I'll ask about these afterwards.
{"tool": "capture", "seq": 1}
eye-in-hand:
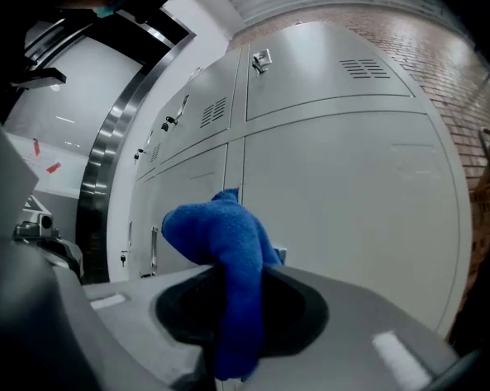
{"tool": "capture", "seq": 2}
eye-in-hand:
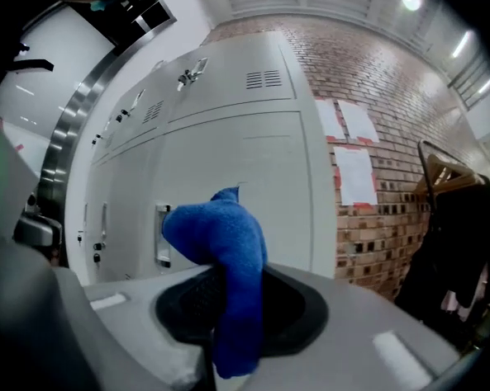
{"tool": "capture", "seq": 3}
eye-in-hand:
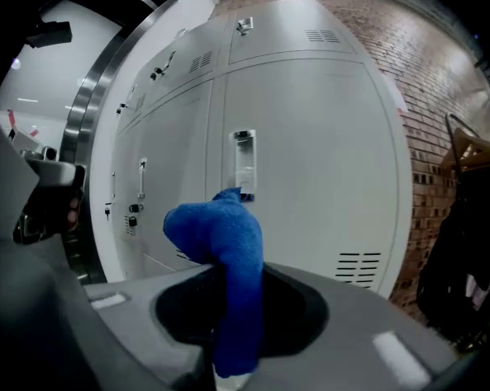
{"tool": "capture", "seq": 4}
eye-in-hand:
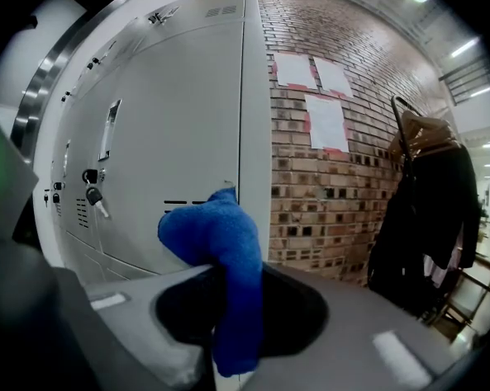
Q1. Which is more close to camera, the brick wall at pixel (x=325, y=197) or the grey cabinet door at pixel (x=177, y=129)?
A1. The grey cabinet door.

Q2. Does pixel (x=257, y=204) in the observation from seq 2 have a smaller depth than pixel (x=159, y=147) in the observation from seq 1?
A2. Yep.

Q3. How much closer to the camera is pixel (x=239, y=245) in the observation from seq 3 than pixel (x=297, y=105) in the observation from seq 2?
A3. 3.0 inches.

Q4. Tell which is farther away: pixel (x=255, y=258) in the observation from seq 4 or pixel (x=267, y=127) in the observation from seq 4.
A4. Pixel (x=267, y=127) in the observation from seq 4.

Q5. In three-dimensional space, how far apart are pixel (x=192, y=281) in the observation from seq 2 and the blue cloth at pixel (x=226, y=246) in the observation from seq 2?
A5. ~1.4 inches.

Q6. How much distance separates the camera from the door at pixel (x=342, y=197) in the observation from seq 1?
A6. ~4.0 inches.

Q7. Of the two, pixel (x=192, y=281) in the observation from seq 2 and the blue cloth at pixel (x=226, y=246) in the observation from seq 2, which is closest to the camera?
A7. Pixel (x=192, y=281) in the observation from seq 2.

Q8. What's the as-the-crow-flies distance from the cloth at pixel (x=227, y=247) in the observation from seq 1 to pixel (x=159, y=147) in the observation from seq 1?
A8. ~17.4 inches.

